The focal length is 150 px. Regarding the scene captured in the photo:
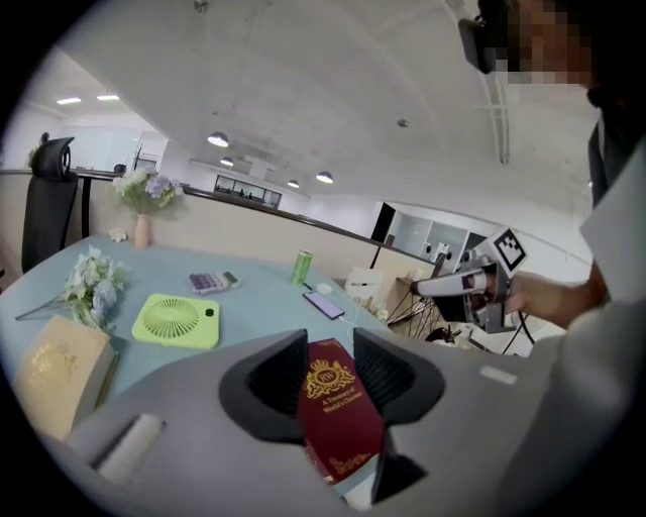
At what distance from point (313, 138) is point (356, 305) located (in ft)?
16.757

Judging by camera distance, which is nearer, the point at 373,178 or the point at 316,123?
the point at 316,123

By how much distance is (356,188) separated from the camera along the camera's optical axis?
475.9 cm

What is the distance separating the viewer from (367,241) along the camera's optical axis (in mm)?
1142

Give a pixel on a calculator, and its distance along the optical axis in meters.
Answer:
(209, 283), 0.362 meters

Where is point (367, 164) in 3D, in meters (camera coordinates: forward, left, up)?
(4.336, -1.350, 2.941)

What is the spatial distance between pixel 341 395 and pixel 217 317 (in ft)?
0.925

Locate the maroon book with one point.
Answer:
[338,414]

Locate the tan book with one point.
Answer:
(57, 369)

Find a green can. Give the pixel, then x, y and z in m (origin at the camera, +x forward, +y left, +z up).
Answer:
[300, 266], at (0.602, 0.103, -0.043)

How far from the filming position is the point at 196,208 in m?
0.502

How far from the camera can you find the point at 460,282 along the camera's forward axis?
0.571 ft

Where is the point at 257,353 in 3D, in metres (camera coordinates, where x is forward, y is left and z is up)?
(0.070, 0.037, -0.054)

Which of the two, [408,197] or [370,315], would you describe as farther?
[408,197]

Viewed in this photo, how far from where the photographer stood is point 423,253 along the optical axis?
15.999 feet

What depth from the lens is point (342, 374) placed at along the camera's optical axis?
231 mm

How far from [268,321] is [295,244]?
1.677 feet

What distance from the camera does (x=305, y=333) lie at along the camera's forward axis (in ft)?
0.343

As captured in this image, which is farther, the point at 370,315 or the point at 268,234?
the point at 268,234

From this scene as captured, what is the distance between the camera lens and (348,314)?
0.530m

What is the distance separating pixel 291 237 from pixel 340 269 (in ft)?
1.479
